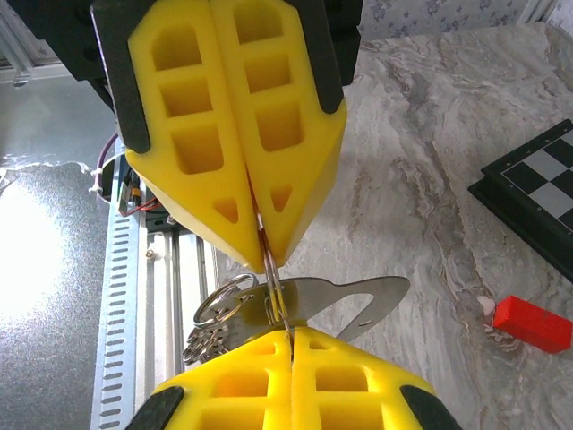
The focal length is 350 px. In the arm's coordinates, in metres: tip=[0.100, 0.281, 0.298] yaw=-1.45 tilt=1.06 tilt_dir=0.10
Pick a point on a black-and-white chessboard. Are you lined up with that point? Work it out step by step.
Black-and-white chessboard: pixel (537, 193)
Going straight down, the gripper lands at: (286, 429)
Gap right in the image: about 0.308 m
Gap up in the image: about 0.236 m
Image right, in the arm's axes = (cos(yaw), sin(yaw)) = (cos(-1.45), sin(-1.45)) = (0.121, -0.993)
Image up, in the arm's axes = (-sin(yaw), cos(yaw)) = (0.993, 0.121)
Move = gap right * image right + gap up * image up = 0.308 * (0.121, -0.993) + 0.236 * (0.993, 0.121) = (0.272, -0.277) m
Goal = tip + move = (0.100, 0.281) + (0.272, -0.277) = (0.372, 0.004) m
Distance to move = sqrt(0.272^2 + (-0.277)^2) = 0.388 m
Lined up (within 0.02 m)? 0.388 >= 0.02, so no
